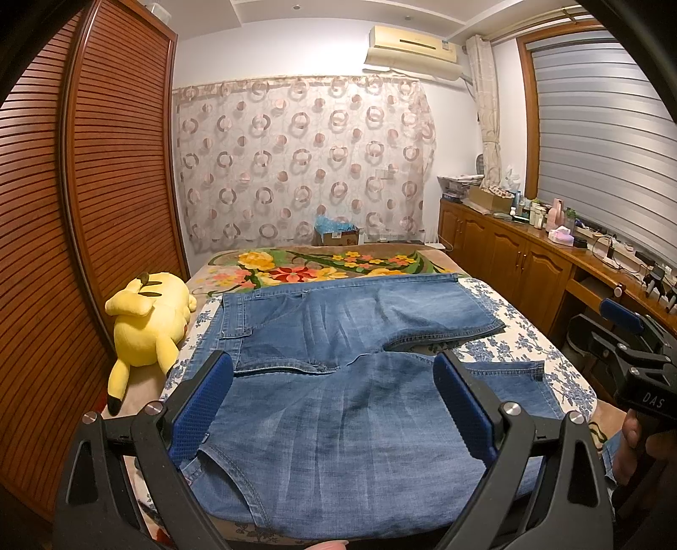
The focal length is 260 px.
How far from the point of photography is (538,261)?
114.2cm

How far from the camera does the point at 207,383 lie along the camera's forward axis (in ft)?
0.279

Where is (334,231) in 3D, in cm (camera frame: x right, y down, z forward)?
(2.2, -40.5, 200.0)

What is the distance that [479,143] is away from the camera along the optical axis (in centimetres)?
193.0

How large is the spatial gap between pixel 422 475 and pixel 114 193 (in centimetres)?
106.3

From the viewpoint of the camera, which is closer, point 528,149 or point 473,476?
point 473,476

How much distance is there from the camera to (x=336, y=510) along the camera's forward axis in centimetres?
16.7

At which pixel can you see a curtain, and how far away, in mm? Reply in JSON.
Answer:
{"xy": [300, 160], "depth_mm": 1890}

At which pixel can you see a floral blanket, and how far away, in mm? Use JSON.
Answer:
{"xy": [321, 266], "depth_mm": 1338}

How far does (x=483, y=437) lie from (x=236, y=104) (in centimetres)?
228.3

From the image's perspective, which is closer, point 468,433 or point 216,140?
point 468,433

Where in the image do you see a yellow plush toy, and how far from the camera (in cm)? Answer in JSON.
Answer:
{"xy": [148, 321], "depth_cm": 54.5}

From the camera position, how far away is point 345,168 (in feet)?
6.415

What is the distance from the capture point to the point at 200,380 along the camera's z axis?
0.084m

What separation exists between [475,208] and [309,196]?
4.276 ft

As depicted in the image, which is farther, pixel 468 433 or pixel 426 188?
pixel 426 188

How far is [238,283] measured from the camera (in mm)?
1100

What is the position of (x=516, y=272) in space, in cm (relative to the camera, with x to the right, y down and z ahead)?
(113.7, -7.4, 133.0)

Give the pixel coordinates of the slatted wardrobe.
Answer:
(85, 211)

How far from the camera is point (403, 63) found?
1.531 meters

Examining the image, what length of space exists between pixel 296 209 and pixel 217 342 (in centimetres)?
179.9
